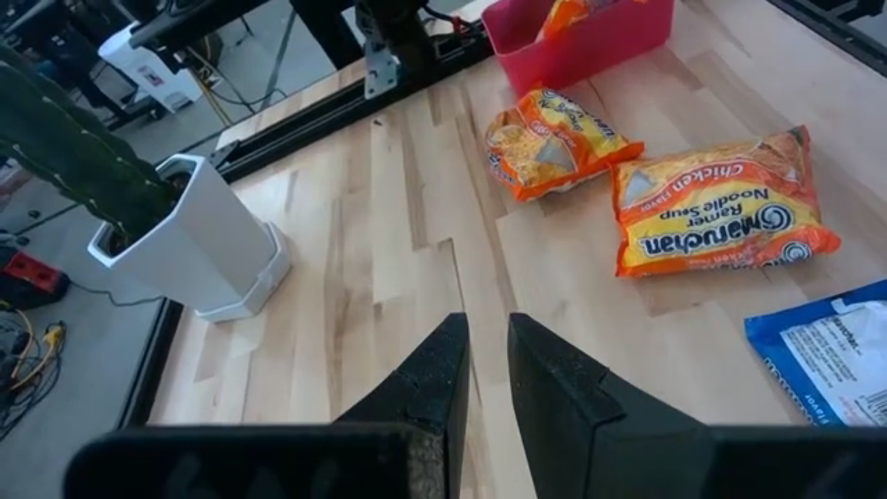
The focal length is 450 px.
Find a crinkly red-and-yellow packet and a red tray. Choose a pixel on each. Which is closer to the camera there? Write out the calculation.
Crinkly red-and-yellow packet: at (715, 207), depth ≈ 29.4 cm
Red tray: at (624, 29), depth ≈ 44.0 cm
Compare the depths: 29.4 < 44.0
Answer: crinkly red-and-yellow packet
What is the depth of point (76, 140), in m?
0.364
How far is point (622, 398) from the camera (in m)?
0.065
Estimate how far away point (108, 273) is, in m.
2.613
